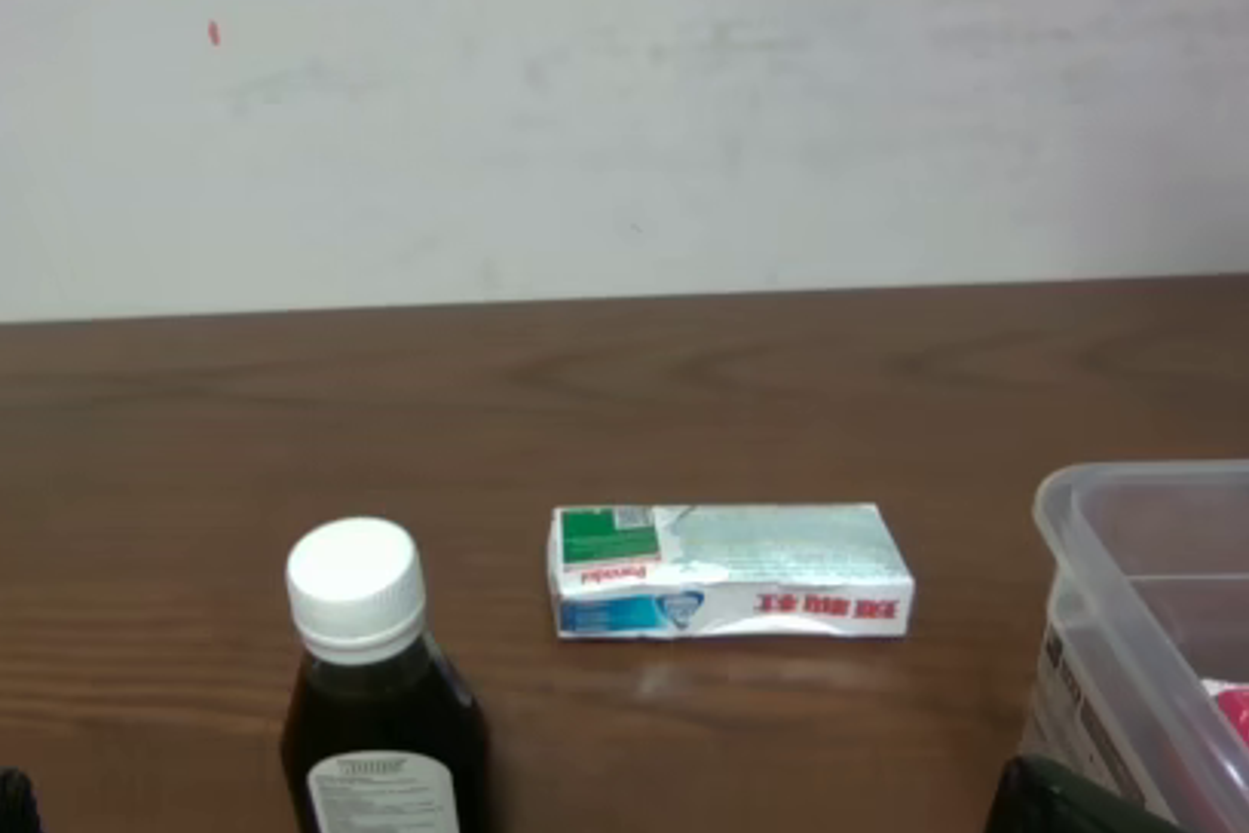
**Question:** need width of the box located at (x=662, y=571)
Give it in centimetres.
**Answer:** Roughly 4.6 cm.

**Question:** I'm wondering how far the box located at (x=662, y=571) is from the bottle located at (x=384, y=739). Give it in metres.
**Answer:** Somewhere around 0.135 m.

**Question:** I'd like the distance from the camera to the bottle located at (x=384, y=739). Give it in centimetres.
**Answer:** 23.2 cm from the camera.

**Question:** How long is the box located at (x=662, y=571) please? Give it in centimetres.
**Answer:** Maybe 11.9 cm.

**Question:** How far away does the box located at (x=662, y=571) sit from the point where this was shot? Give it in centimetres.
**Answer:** Its depth is about 33.5 cm.

